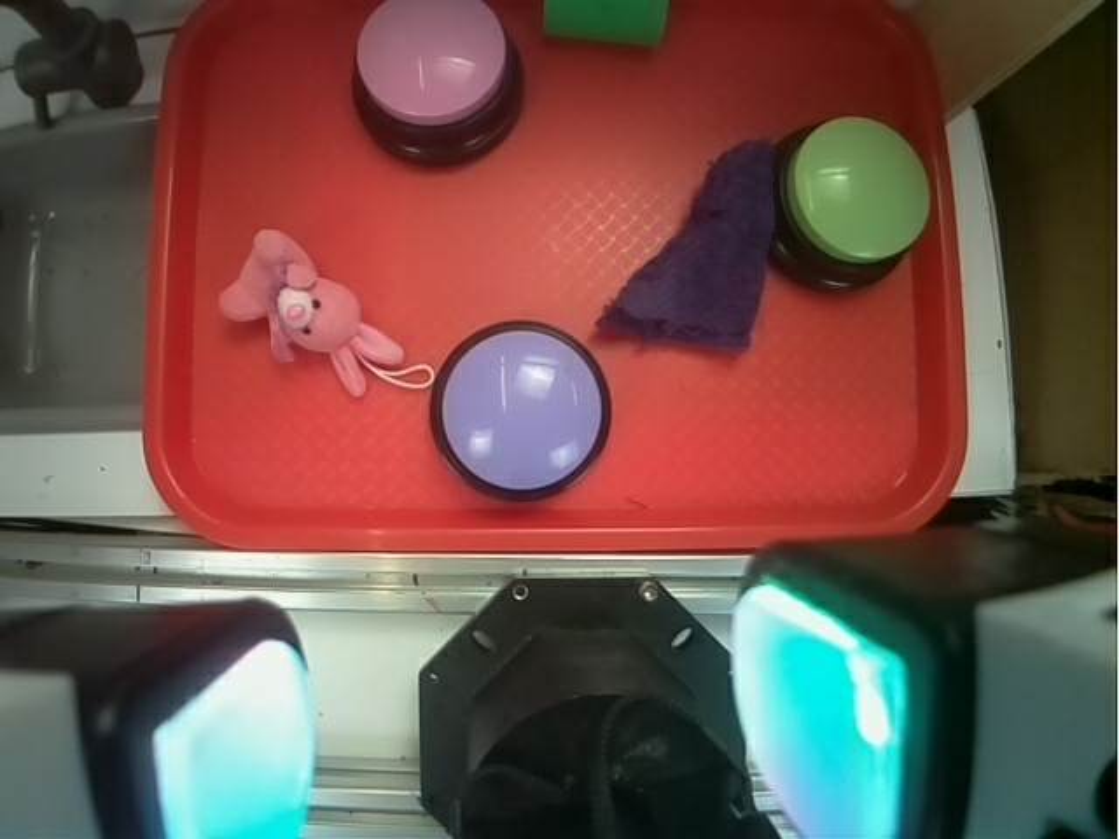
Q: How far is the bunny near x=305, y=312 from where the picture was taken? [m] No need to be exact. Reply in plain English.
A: The bunny near x=305, y=312 sits 0.25 m from the camera.
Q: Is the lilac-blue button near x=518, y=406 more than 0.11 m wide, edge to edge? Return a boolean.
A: false
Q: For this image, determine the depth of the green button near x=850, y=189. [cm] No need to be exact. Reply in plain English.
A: The distance from the camera to the green button near x=850, y=189 is 27 cm.
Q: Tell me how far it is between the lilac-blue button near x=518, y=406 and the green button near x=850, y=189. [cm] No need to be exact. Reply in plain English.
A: From the lilac-blue button near x=518, y=406 to the green button near x=850, y=189 it is 19 cm.
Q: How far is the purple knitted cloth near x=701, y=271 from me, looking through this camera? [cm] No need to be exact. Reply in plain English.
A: Seen from the camera, the purple knitted cloth near x=701, y=271 lies at a depth of 27 cm.
